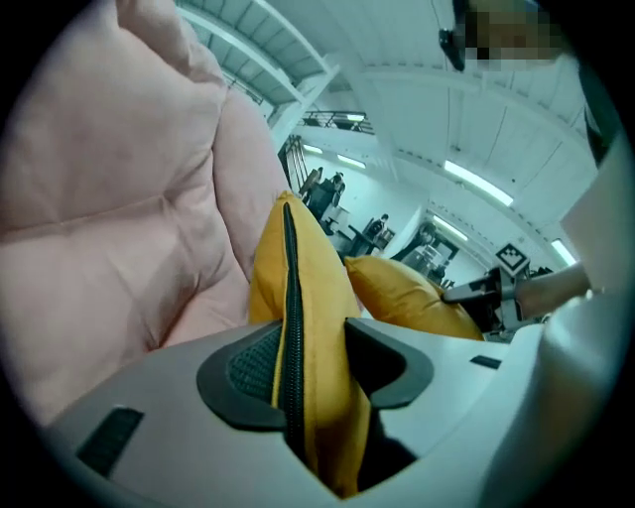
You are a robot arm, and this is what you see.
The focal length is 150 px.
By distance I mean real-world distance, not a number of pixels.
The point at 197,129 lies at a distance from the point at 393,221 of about 452.2 cm.
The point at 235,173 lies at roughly 25.3 cm from the camera.
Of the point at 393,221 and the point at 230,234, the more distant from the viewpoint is the point at 393,221.
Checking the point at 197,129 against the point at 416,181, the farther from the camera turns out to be the point at 416,181.
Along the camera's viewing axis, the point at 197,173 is 17.0 cm out.
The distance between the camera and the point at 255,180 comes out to 28.3 cm.
